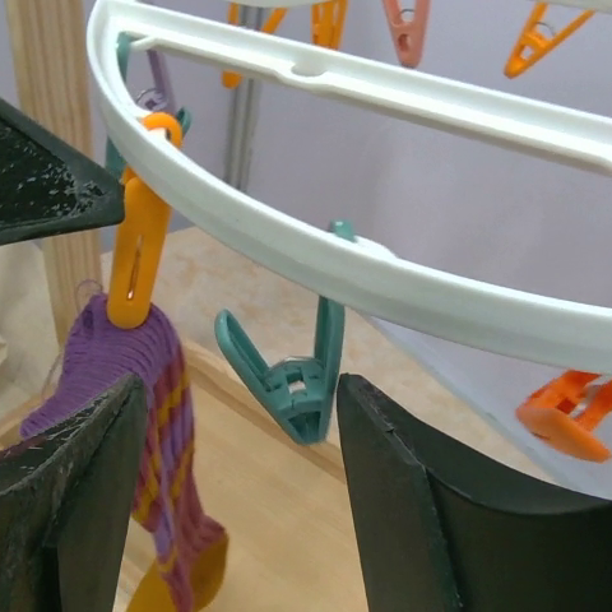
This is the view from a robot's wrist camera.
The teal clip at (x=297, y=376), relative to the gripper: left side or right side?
right

